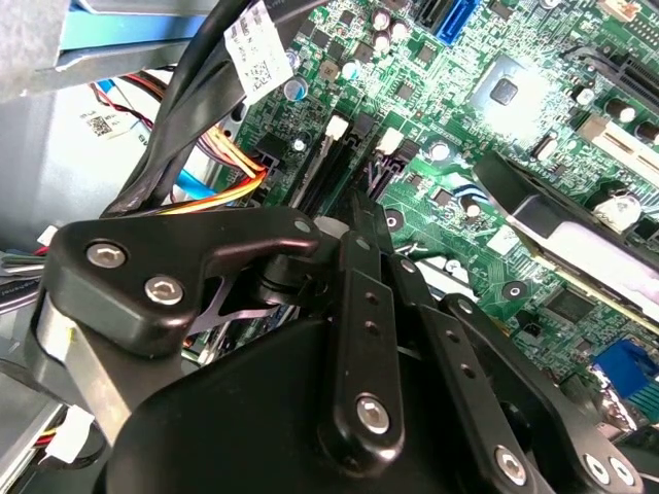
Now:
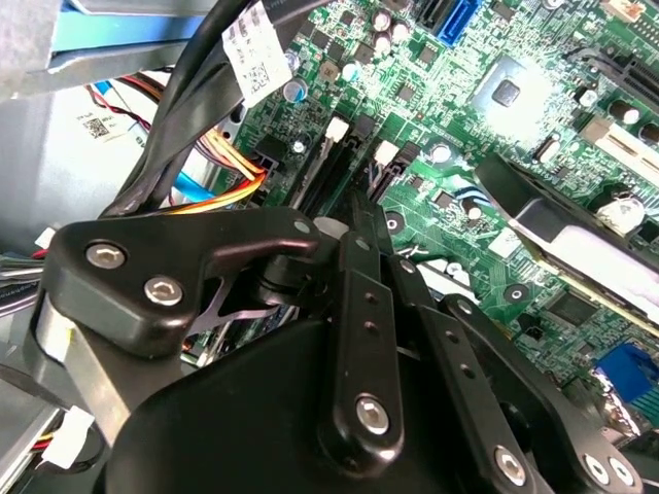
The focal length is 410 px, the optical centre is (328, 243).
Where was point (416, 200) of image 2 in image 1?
[415, 197]
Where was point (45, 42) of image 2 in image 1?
[54, 41]
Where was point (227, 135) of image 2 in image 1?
[228, 133]
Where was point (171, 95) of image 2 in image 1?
[174, 93]
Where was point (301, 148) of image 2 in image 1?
[301, 146]
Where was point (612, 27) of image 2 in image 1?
[608, 26]
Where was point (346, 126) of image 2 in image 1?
[346, 124]
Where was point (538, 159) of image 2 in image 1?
[535, 156]
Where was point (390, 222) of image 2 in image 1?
[390, 220]
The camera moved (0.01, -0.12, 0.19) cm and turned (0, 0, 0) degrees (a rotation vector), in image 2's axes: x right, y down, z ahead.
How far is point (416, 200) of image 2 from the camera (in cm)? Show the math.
Same point in image 1: (415, 197)
Lens distortion: small
Without the rotation = (415, 197) rotated by (0, 0, 0) degrees = (415, 197)
Shift in y = 197 − 200 = -3 px, too small to triangulate
Estimated depth ≈ 18.4 cm
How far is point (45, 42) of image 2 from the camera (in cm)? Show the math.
Same point in image 1: (54, 41)
Lens distortion: small
Without the rotation = (54, 41) rotated by (0, 0, 0) degrees = (54, 41)
Shift in x = 54 − 45 = 9 px, too small to triangulate
Estimated depth ≈ 6.2 cm
